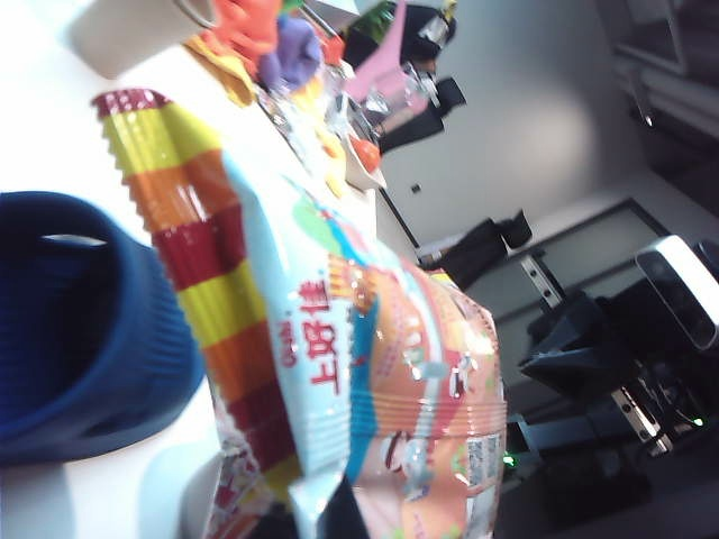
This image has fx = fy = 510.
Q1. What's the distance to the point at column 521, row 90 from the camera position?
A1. It's about 478.2 centimeters away.

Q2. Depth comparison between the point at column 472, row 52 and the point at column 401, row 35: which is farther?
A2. the point at column 472, row 52

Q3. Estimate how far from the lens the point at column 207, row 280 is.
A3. Estimated at 8.3 centimeters.

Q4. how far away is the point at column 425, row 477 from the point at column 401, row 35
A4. Best guess: 142.6 centimeters.

